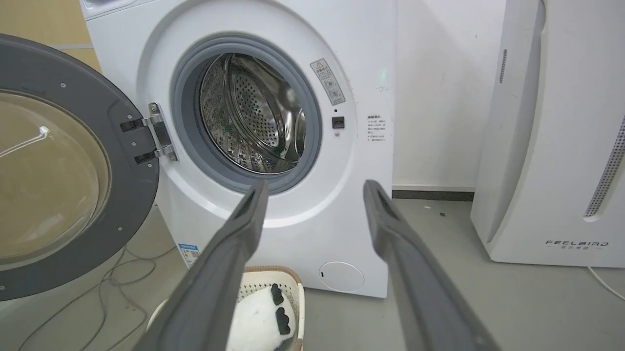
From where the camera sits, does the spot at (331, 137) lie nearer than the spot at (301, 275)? Yes.
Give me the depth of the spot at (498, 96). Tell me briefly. 0.610 m from the camera.
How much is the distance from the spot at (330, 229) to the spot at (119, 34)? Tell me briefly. Somewhere around 0.590 m.
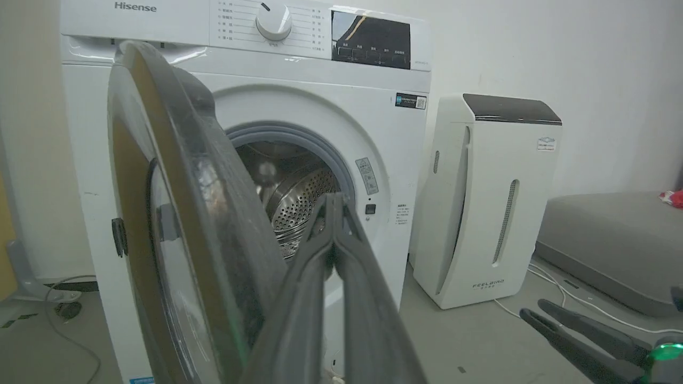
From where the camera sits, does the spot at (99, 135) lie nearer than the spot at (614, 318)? Yes.
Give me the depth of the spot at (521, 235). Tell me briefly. 0.902 m from the camera.
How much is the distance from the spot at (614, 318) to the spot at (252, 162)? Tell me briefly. Somewhere around 1.390 m.
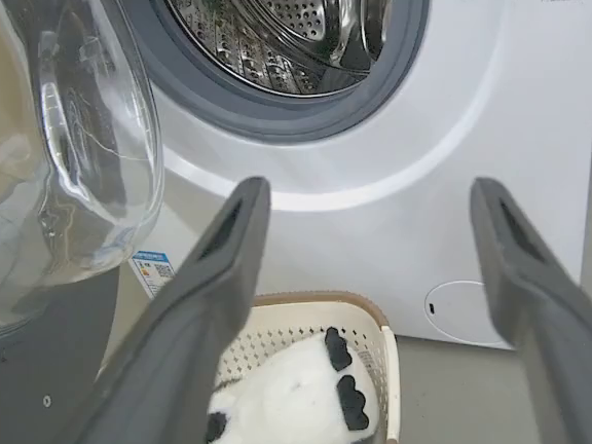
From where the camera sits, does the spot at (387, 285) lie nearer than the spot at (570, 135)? No.
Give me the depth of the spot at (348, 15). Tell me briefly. 0.810 m from the camera.
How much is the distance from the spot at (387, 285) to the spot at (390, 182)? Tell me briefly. Somewhere around 0.147 m.
